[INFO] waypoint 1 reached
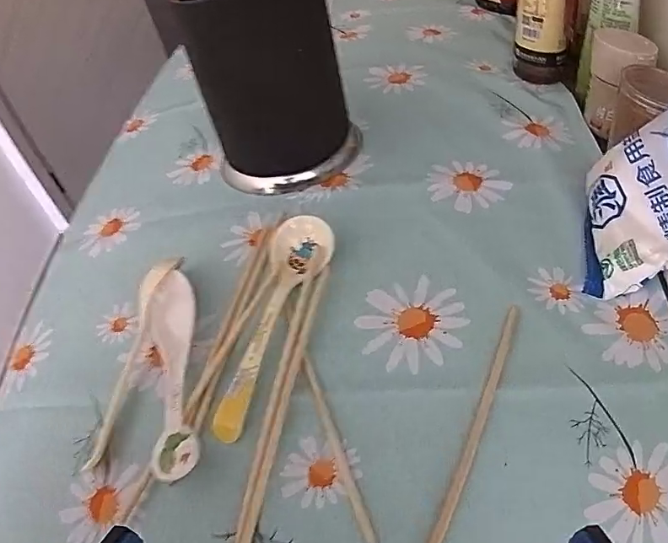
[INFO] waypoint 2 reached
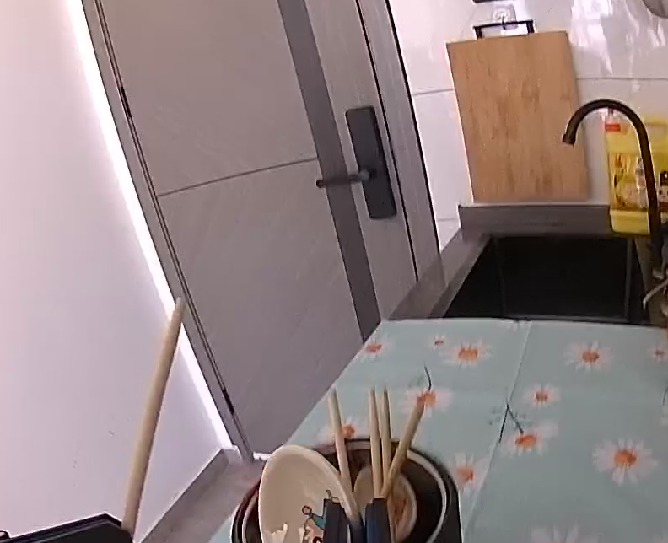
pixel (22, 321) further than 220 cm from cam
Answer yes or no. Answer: No.
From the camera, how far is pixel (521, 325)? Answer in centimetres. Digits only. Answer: 67.0
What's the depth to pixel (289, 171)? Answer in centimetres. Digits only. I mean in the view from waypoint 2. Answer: 135.3
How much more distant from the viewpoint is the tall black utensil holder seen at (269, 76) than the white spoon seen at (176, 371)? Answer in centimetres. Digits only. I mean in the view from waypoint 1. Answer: 4.5
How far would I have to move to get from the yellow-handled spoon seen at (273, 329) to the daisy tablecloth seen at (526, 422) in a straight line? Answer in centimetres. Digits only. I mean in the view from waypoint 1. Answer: 15.8
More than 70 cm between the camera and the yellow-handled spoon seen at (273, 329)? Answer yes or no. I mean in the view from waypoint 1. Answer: No.
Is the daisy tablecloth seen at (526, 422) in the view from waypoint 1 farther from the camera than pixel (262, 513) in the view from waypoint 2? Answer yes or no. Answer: Yes.
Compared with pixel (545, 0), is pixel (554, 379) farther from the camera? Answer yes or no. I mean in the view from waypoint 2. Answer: No.
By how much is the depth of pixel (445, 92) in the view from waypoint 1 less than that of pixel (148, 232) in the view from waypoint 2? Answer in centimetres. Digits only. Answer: 118.6
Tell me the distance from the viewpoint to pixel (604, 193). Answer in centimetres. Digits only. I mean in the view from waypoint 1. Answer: 30.3
